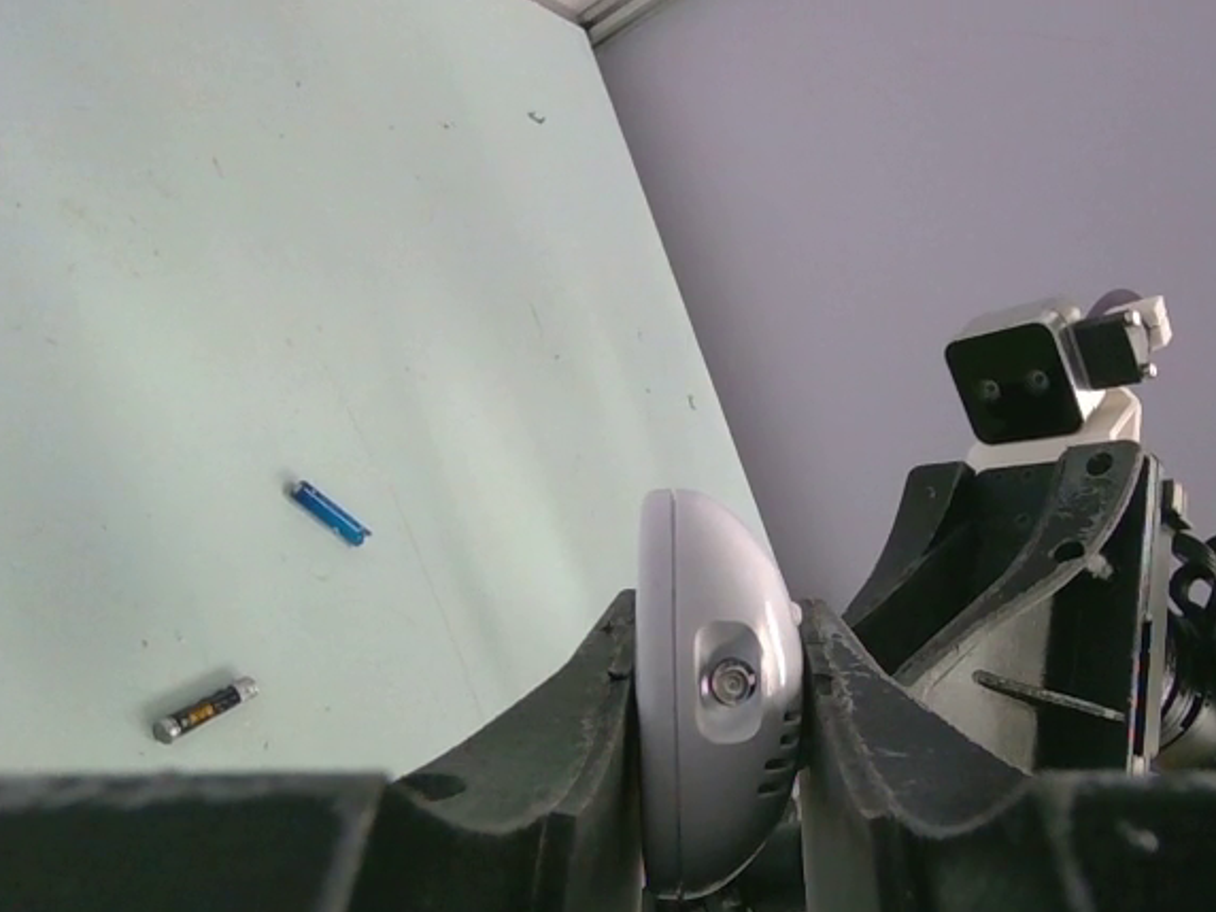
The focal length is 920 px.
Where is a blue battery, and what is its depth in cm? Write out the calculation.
Position in the image: (307, 494)
Edge pixels: (296, 487), (363, 540)
Apparent span = sqrt((363 - 296)**2 + (540 - 487)**2) = 85 px
True span ~ 4.1 cm
Distance = focal length * true span / apparent span = 920 * 4.1 / 85 = 44.4 cm
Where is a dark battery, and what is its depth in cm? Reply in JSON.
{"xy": [175, 723], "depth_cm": 36.3}
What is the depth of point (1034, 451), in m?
0.305
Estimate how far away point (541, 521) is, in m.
0.609
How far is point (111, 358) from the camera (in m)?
0.392
